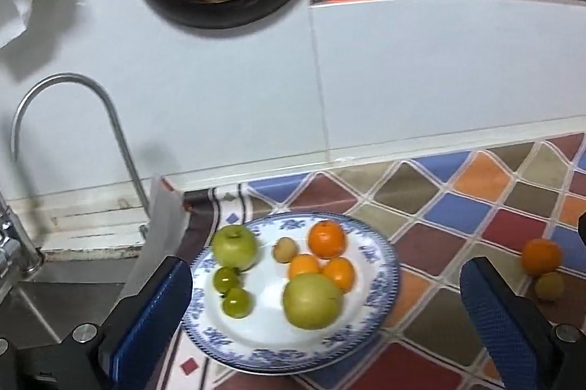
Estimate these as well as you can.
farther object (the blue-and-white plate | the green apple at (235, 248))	The green apple.
